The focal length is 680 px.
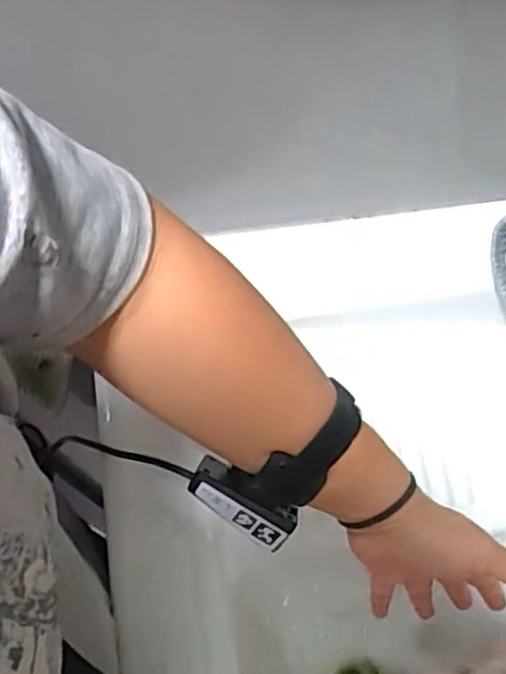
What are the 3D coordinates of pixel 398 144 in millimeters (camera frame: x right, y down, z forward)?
(111, -141, 525)

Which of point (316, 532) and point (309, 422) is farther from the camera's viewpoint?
point (316, 532)

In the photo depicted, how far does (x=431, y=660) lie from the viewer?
492 millimetres

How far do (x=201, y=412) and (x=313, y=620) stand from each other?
248 millimetres

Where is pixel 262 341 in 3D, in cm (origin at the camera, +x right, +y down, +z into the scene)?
(0.6, 0.4, 34.6)

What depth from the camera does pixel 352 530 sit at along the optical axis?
1.320 feet

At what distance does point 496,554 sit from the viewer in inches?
14.96

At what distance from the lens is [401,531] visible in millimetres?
384

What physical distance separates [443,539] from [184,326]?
196 mm

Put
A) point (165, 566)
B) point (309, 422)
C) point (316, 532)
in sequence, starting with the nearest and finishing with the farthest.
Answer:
point (309, 422)
point (165, 566)
point (316, 532)

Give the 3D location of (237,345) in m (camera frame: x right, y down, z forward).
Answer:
(-0.006, 0.006, 0.336)

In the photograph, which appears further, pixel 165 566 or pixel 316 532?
pixel 316 532

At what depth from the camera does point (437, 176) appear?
54.1cm

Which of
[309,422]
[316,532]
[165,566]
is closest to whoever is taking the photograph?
[309,422]

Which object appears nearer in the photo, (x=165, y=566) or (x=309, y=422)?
(x=309, y=422)

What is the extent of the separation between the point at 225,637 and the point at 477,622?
0.646 feet

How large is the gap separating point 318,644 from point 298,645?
0.02 meters

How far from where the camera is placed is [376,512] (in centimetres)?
38.4

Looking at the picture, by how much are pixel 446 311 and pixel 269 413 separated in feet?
0.88

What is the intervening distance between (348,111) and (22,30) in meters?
0.21

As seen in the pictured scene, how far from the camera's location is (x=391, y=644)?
50.5 centimetres

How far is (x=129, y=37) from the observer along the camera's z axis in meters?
0.43

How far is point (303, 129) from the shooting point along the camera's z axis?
50.7 cm
